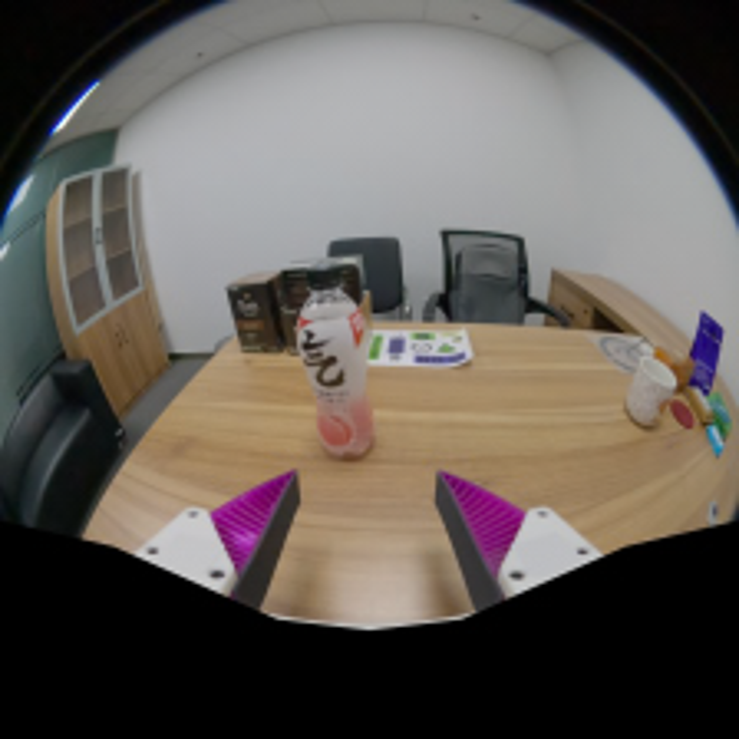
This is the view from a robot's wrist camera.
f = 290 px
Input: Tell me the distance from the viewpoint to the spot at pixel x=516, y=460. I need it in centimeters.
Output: about 30 cm
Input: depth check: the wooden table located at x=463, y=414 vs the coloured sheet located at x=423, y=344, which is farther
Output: the coloured sheet
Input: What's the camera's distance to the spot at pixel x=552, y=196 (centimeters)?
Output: about 123 cm
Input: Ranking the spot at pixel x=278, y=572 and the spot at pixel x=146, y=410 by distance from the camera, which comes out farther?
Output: the spot at pixel x=146, y=410
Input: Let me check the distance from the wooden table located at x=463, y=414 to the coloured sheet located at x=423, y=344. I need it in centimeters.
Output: about 20 cm
